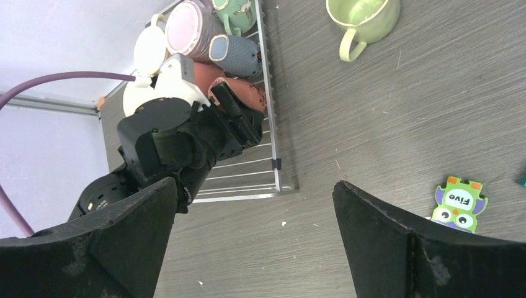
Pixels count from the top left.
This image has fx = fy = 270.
Q: Which direction would be a mistaken instruction for sliding from the green owl toy over to the pale green cup seen at (378, 18) in this image, right or left?
A: right
Q: If a spotlight sweeping sideways lit the grey cup seen at (234, 53) first and then the pale green cup seen at (378, 18), which way was it moving, right or left?
A: right
Q: If the image were mistakenly rotated a full 360 degrees, which side of centre would the green owl toy land on, left or right?
A: right
